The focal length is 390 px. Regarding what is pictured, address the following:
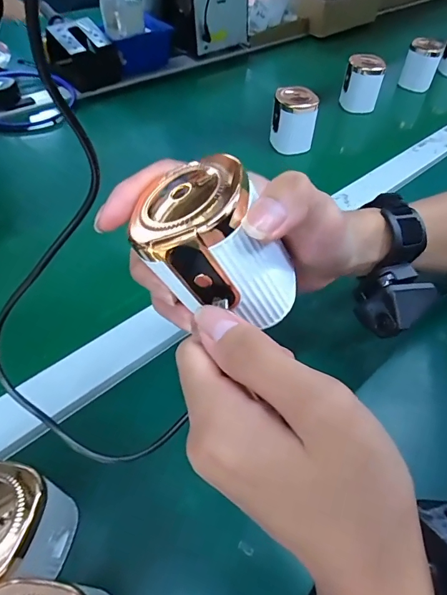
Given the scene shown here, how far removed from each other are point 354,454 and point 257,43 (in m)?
0.839

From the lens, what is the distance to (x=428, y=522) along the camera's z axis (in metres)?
0.179

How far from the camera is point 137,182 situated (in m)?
0.186

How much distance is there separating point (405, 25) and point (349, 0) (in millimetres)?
315

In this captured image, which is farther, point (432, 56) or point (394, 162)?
point (432, 56)

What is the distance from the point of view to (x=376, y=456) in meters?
0.135

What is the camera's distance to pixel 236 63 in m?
0.745

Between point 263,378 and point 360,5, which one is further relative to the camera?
point 360,5

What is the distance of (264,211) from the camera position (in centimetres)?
15.5

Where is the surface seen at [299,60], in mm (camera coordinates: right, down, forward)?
(163, -506, 784)

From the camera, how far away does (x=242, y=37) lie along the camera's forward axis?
71.6 centimetres

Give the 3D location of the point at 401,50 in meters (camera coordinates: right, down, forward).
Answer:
(0.489, -0.677, 0.977)

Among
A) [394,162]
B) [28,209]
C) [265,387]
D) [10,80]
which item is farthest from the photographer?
[28,209]

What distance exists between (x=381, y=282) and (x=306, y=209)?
124 mm

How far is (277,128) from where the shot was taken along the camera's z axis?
0.511m

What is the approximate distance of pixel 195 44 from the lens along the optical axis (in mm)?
672

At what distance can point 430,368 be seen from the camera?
33.9 centimetres

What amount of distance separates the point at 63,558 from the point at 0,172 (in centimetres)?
54.0

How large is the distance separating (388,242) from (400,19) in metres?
1.057

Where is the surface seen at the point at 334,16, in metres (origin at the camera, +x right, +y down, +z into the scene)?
(0.245, -0.618, 0.790)

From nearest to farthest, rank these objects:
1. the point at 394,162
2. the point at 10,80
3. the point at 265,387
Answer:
the point at 265,387, the point at 394,162, the point at 10,80

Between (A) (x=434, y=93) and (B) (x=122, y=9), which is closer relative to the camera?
(B) (x=122, y=9)

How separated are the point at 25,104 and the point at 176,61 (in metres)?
0.268
